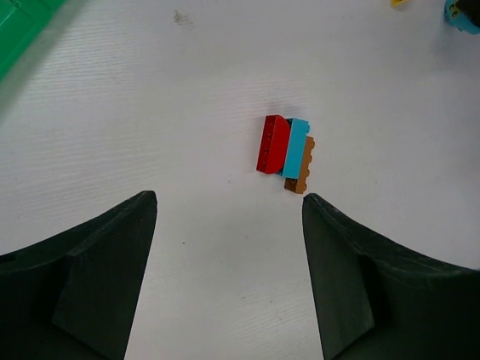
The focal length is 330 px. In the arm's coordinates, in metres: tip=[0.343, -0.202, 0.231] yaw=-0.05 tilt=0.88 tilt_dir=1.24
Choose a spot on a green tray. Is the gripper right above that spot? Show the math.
Green tray: at (4, 11)
Going straight down, the gripper lands at: (169, 168)
Offset right in the picture ≈ -0.135 m
Offset up in the picture ≈ 0.129 m
Picture right, in the arm's axes = (cos(yaw), sin(yaw)) = (cos(-0.05), sin(-0.05)) = (0.999, -0.050)
Picture up, in the arm's axes = (-sin(yaw), cos(yaw)) = (0.050, 0.999)
Move = offset right * picture right + offset up * picture up = -0.135 * (0.999, -0.050) + 0.129 * (0.050, 0.999) = (-0.128, 0.136) m
New position = tip + move = (0.343, -0.202) + (-0.128, 0.136) = (0.215, -0.066) m
Distance to move = sqrt((-0.128)^2 + 0.136^2) = 0.187 m
Lined up (within 0.02 m)? 0.187 >= 0.02, so no
